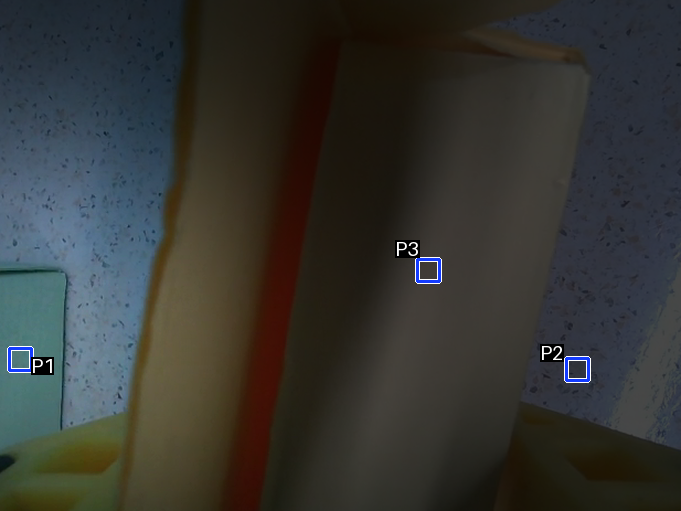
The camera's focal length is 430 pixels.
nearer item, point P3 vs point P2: point P3
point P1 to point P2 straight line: 9.1 inches
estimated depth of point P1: 7.4 inches
